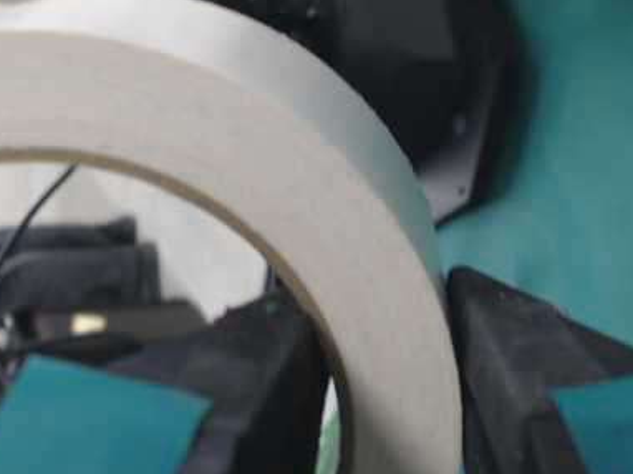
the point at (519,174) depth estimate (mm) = 551
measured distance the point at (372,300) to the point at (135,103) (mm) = 35
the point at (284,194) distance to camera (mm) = 119
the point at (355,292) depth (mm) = 123
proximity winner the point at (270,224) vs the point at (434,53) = point at (270,224)
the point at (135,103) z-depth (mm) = 115
